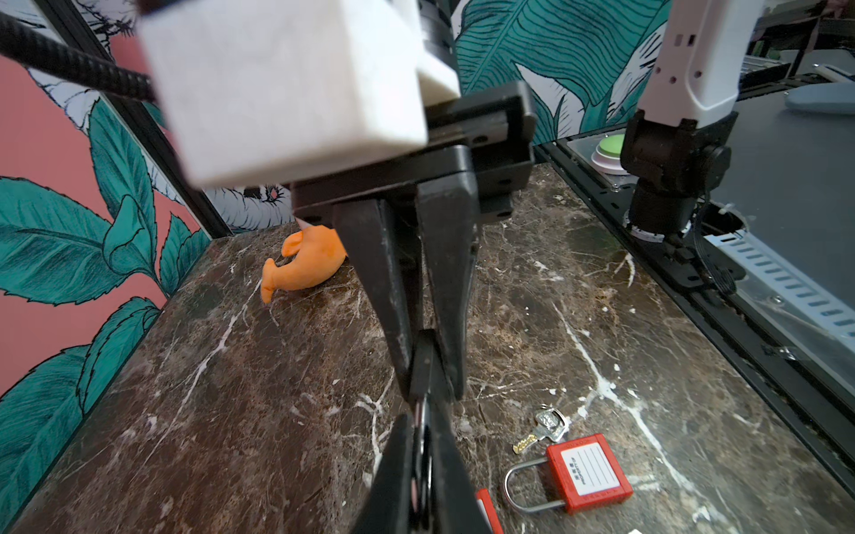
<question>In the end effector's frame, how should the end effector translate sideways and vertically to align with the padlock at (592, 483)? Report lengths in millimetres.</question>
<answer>right 128, then down 146</answer>
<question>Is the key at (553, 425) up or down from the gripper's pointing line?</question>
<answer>down</answer>
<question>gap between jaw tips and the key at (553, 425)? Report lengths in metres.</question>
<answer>0.224</answer>
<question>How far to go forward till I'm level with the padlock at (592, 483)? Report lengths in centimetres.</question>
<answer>6.2</answer>
